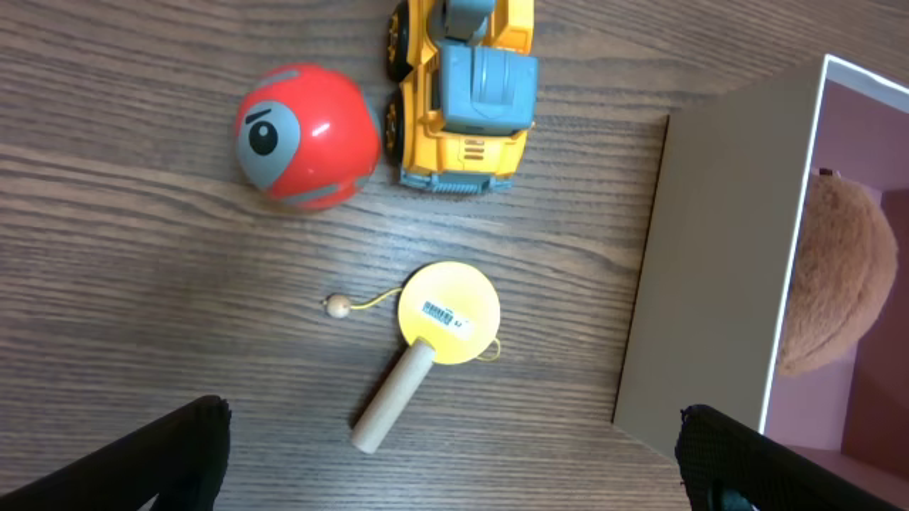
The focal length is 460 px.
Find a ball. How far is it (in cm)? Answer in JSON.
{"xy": [307, 122], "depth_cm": 16.7}
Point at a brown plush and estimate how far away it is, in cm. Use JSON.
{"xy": [844, 268], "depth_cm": 20.4}
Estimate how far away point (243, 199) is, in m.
0.215
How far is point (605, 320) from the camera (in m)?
0.269
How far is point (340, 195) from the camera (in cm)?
19.1
